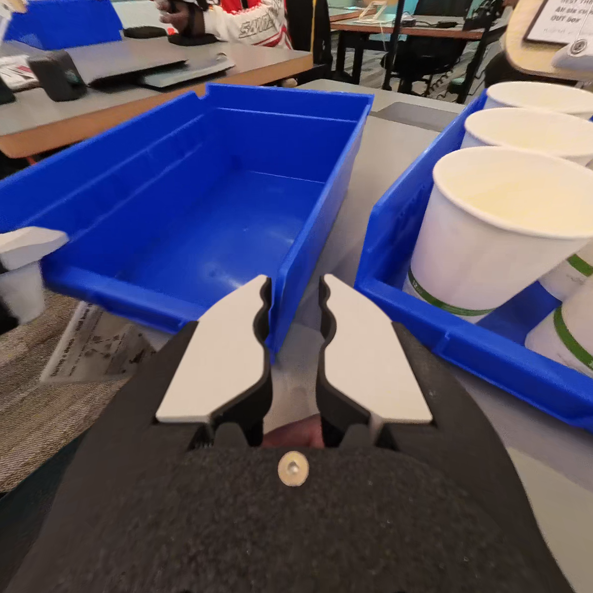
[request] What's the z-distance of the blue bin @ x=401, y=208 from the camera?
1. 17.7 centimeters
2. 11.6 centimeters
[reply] 1
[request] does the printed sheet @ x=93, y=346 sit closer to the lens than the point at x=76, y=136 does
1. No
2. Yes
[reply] 1
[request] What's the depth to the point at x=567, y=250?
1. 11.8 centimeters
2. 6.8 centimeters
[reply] 1
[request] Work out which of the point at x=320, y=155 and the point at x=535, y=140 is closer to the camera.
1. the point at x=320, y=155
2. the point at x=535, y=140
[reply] 2
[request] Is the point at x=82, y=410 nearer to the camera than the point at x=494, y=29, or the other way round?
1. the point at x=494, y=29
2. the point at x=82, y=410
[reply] 2
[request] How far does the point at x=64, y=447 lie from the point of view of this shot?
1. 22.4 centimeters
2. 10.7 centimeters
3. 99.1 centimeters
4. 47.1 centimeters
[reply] 1
